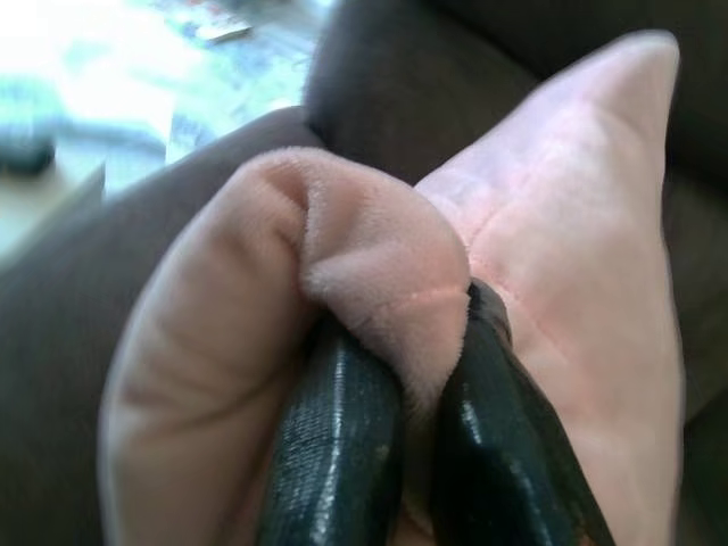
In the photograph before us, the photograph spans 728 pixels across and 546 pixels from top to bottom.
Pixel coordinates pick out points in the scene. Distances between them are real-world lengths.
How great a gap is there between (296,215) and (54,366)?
0.231 metres

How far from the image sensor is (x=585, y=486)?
0.187ft

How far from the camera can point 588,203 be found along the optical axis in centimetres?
15.2

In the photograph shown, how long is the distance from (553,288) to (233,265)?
0.080m

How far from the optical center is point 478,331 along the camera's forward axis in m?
0.067

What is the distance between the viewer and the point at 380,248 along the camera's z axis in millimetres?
67

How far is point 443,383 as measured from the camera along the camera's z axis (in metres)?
0.061

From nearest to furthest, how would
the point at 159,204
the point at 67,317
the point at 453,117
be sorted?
the point at 67,317
the point at 159,204
the point at 453,117

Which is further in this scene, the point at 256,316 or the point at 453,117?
the point at 453,117

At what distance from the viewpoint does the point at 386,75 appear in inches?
19.67

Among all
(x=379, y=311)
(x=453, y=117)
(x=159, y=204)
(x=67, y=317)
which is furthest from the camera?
(x=453, y=117)

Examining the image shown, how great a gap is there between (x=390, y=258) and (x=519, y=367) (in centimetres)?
2.3

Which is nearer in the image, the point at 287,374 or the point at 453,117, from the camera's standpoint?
the point at 287,374

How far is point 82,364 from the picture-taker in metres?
0.245

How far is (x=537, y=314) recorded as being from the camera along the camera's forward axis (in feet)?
0.356

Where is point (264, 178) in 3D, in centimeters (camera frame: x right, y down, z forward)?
(-1.7, -1.5, 7.6)

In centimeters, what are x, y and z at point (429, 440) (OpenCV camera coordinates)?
(0.8, 2.3, 6.3)

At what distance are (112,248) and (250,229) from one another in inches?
11.41

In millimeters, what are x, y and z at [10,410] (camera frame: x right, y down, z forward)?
(-168, 67, 216)

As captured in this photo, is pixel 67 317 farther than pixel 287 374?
Yes

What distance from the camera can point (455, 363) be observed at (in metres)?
0.062

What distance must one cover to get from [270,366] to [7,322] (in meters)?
0.244
